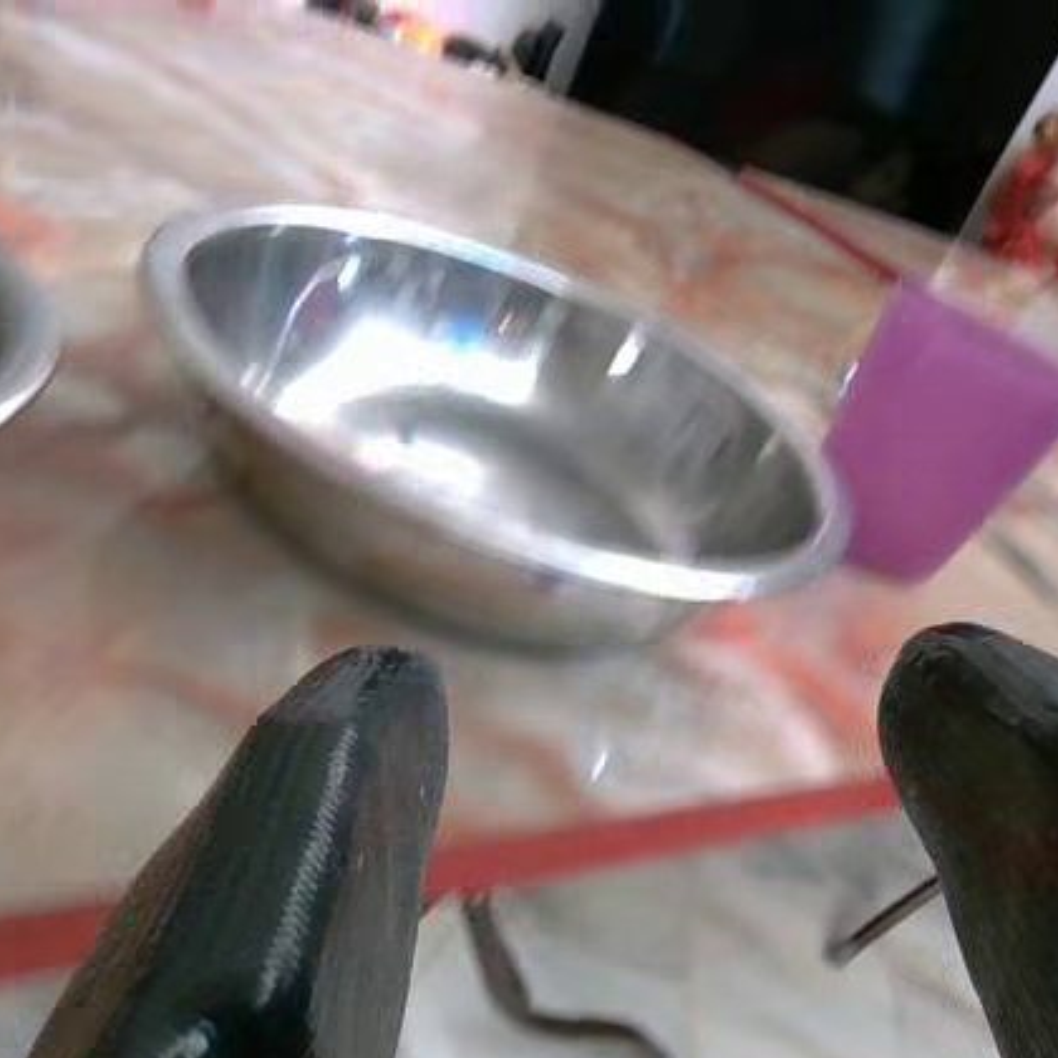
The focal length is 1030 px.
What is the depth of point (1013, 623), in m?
0.337
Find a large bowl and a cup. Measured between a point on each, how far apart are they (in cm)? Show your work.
Large bowl: pixel (492, 416), depth ≈ 28.1 cm
Cup: pixel (945, 429), depth ≈ 30.1 cm
Offset in the image plane ≈ 13.2 cm
Depth offset = 30.1 - 28.1 = 2.0 cm
Total distance = √(offset in the image plane² + depth offset²) = √(13.2² + 2.0²) = 13.4 cm
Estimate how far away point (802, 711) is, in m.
0.244
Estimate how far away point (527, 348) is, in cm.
28.7
